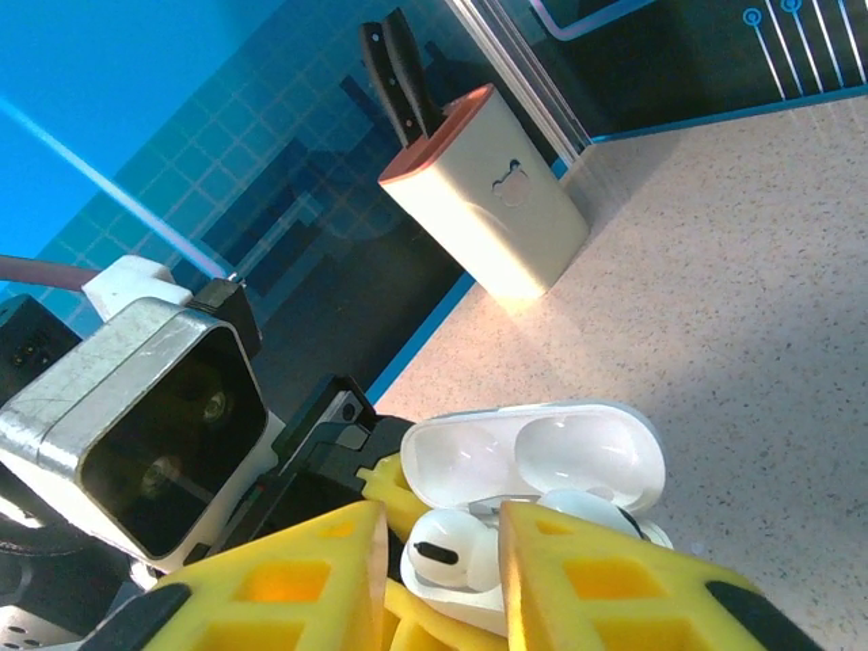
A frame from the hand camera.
**Question:** If you cut the picture in two and binned the half without the lid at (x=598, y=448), which half, right or left, did you bin?
**Answer:** left

**Question:** If the arm slides the lid to the right in the image, does that move it away from or toward the white earbud at (x=450, y=545)?
**Answer:** away from

